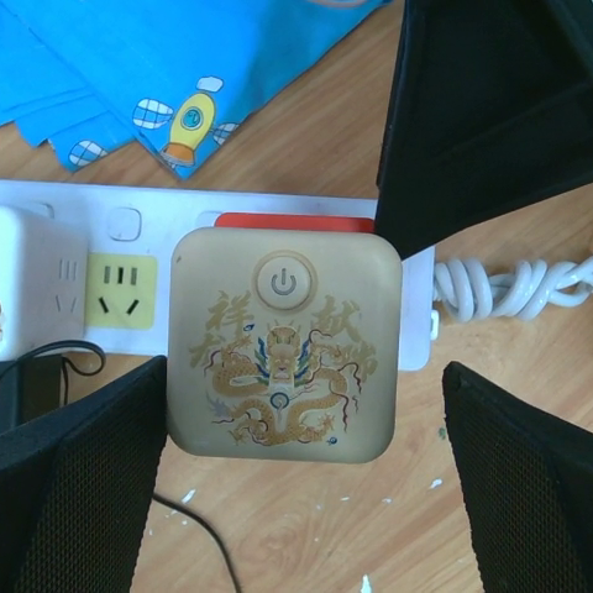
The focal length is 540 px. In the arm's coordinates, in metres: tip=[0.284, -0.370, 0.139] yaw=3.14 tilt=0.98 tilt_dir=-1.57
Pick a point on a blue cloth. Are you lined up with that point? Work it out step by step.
Blue cloth: pixel (103, 73)
Going straight down, the gripper lands at: (304, 368)
Gap right in the picture: about -0.107 m
Gap up in the picture: about 0.145 m
Picture right, in the arm's axes = (cos(yaw), sin(yaw)) = (cos(3.14), sin(3.14)) = (-1.000, 0.002)
Picture up, in the arm's axes = (-sin(yaw), cos(yaw)) = (-0.002, -1.000)
Move = gap right * picture right + gap up * picture up = -0.107 * (-1.000, 0.002) + 0.145 * (-0.002, -1.000) = (0.107, -0.145) m
Target = tip + move = (0.284, -0.370) + (0.107, -0.145) = (0.391, -0.515) m
Distance to move = sqrt(0.107^2 + (-0.145)^2) = 0.180 m
Lined up (within 0.02 m)? 0.180 >= 0.02, so no
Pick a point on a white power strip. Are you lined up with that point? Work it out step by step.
White power strip: pixel (135, 221)
Going straight down, the gripper lands at: (304, 368)
Gap right in the picture: about -0.082 m
Gap up in the picture: about 0.065 m
Picture right, in the arm's axes = (cos(yaw), sin(yaw)) = (cos(3.14), sin(3.14)) = (-1.000, 0.002)
Picture up, in the arm's axes = (-sin(yaw), cos(yaw)) = (-0.002, -1.000)
Move = gap right * picture right + gap up * picture up = -0.082 * (-1.000, 0.002) + 0.065 * (-0.002, -1.000) = (0.082, -0.065) m
Target = tip + move = (0.284, -0.370) + (0.082, -0.065) = (0.366, -0.435) m
Distance to move = sqrt(0.082^2 + (-0.065)^2) = 0.105 m
Lined up (within 0.02 m)? 0.105 >= 0.02, so no
